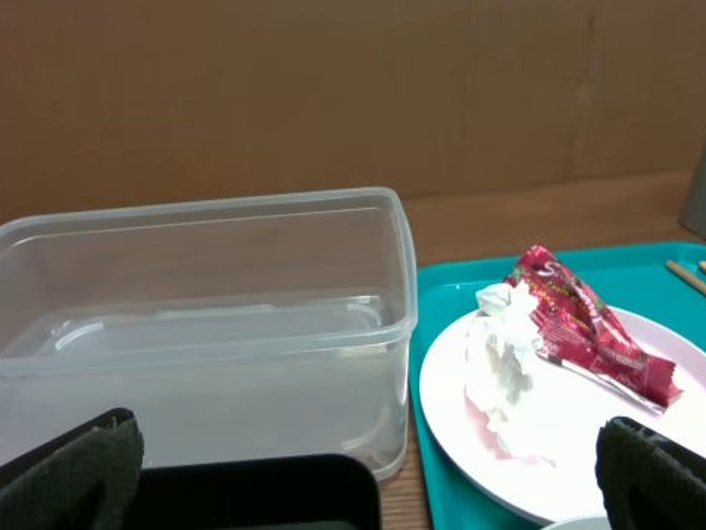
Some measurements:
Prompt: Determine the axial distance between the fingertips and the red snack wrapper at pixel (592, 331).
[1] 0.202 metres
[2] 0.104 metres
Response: 1

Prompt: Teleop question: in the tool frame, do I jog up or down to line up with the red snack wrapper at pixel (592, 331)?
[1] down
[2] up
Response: 1

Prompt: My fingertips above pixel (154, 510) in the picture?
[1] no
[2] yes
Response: 2

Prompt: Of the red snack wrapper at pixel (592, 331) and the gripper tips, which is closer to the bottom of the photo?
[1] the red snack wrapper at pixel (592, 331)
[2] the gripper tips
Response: 2

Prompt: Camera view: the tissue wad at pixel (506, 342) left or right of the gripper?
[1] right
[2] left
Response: 1

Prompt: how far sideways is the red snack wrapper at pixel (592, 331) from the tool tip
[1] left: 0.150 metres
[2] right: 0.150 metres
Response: 2

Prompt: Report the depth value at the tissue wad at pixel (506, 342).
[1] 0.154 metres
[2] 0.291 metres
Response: 2

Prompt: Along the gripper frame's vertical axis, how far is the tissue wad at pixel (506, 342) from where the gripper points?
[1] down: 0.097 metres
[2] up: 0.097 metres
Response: 1

